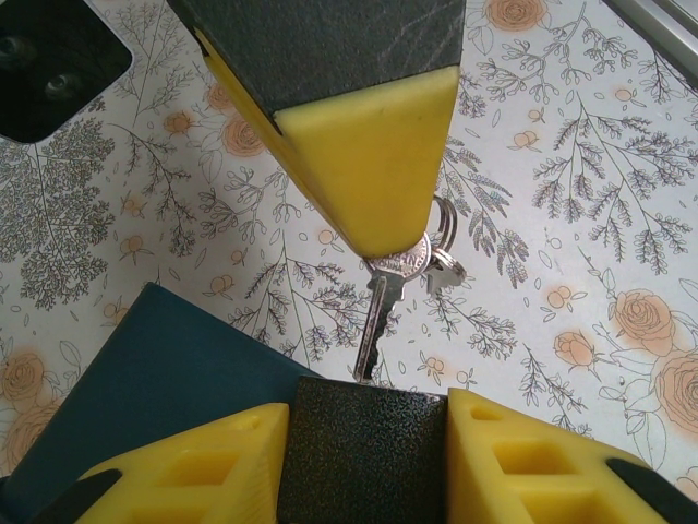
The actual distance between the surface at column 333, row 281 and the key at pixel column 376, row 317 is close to 140 millimetres.
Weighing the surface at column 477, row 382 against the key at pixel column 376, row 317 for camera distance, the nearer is the key at pixel column 376, row 317.
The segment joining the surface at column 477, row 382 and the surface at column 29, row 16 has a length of 213 millimetres.
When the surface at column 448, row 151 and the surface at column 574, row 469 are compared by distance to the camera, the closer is the surface at column 574, row 469.
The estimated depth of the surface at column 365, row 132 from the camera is 78 millimetres.
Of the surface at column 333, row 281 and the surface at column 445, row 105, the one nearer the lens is the surface at column 445, row 105.
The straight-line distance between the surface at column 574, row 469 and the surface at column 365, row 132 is 65 millimetres.
